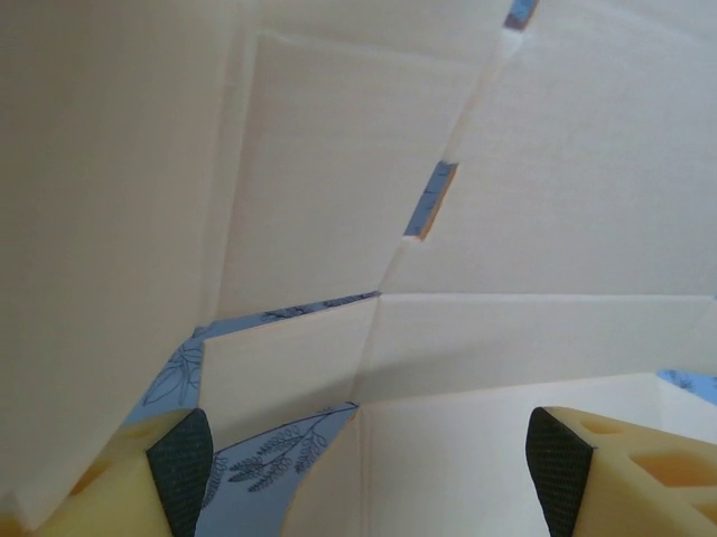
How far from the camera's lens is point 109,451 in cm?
7.1

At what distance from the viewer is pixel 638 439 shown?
0.238ft

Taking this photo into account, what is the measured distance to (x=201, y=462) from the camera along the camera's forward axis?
8.9 centimetres

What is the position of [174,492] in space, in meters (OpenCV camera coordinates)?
(-0.034, 0.040, 0.077)

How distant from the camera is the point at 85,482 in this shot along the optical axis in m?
0.07

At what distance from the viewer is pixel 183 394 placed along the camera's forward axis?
0.542ft

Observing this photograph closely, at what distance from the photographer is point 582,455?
73mm

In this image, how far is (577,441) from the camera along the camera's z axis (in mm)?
74

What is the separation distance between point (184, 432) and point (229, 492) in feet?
0.29

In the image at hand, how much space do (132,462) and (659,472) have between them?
0.08 m

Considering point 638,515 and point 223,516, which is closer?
point 638,515

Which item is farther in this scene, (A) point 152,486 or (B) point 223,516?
(B) point 223,516

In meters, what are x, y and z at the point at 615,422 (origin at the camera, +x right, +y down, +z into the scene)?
(0.047, 0.028, 0.080)

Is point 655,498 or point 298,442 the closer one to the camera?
point 655,498

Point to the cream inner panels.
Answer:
(471,224)

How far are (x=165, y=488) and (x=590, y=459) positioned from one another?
0.234 ft

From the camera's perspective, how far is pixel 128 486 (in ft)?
0.21

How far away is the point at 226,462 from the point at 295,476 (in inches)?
1.02
